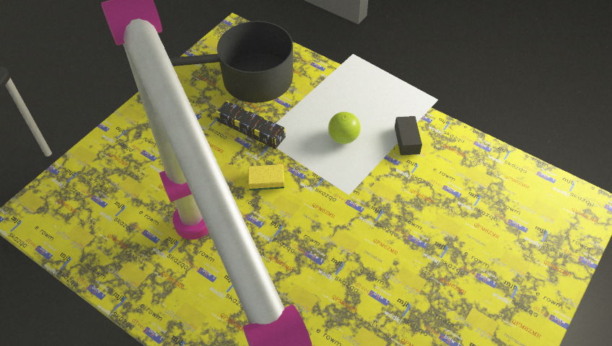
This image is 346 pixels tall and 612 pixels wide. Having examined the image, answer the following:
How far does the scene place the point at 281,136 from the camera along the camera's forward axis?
154.1 centimetres

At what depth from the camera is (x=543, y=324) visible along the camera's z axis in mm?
1266

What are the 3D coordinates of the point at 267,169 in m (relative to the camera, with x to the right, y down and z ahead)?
(-0.093, -0.010, 1.477)

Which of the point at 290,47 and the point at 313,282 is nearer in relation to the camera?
the point at 313,282

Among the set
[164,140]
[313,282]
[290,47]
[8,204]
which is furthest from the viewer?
[290,47]

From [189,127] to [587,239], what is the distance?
3.206 ft

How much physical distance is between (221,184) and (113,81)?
6.787 feet

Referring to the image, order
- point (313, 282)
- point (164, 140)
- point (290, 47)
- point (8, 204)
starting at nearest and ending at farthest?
1. point (164, 140)
2. point (313, 282)
3. point (8, 204)
4. point (290, 47)

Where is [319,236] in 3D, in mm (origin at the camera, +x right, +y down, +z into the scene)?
(31, 144, 1395)

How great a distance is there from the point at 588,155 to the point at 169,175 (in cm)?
189.2

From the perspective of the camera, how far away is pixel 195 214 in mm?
1348

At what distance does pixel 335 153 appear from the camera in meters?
1.536

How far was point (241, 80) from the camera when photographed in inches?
62.11

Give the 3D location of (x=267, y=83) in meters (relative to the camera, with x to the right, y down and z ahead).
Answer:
(-0.101, -0.232, 1.589)

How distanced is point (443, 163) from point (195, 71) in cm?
73.0

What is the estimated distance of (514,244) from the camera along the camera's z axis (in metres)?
1.378

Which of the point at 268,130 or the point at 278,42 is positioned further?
the point at 278,42

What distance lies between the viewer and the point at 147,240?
4.565 feet

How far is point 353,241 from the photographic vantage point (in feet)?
4.546

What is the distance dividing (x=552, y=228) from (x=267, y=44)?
2.930 feet

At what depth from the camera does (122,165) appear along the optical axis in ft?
4.984

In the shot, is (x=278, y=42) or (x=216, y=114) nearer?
(x=216, y=114)

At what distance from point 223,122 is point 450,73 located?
58.60 inches
